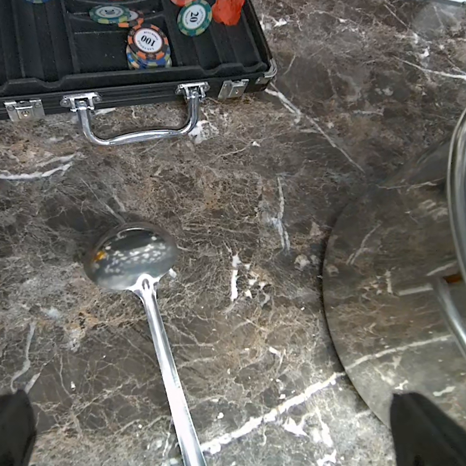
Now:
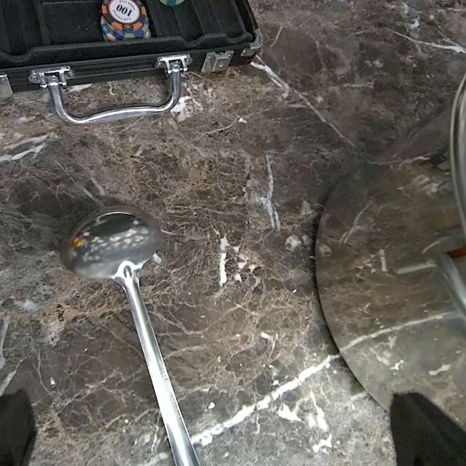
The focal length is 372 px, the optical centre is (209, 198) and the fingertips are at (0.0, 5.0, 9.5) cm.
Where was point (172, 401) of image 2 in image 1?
[184, 408]
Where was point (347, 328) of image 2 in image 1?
[352, 346]
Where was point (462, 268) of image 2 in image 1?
[458, 292]
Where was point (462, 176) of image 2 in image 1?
[457, 205]
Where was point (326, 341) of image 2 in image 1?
[332, 359]
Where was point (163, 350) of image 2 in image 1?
[176, 360]
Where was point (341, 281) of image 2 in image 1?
[347, 300]
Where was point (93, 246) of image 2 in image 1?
[114, 259]
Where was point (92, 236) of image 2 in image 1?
[113, 250]
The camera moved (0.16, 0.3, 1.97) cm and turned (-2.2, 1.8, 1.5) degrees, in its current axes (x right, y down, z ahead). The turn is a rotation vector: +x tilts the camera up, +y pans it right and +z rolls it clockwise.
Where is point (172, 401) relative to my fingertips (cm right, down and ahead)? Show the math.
Same point in image 1: (184, 408)
Lens distortion: small, but non-square pixels can throw off triangulation
Depth ≈ 24.5 cm
Right of the camera ≈ -2.4 cm
Down from the camera ≈ 12.5 cm
Offset = (right, down, depth) − fingertips = (-2.4, 12.5, 24.5) − (0.0, 5.0, 9.5) = (-2.4, 7.5, 15.0) cm
Is that point where the fingertips would close? no
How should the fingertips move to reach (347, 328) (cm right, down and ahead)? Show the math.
Same point in image 1: (352, 346)
Lens distortion: small
Without the rotation = (352, 346) rotated by (2.2, -1.8, -1.5) degrees = (340, 325)
Shift in x = 340 − 347 = -7 px, too small to triangulate
Depth ≈ 28.6 cm
Right of the camera ≈ 10.6 cm
Down from the camera ≈ 9.3 cm
Offset = (right, down, depth) − fingertips = (10.6, 9.3, 28.6) − (0.0, 5.0, 9.5) = (10.6, 4.3, 19.1) cm
Is that point where the fingertips would close? no
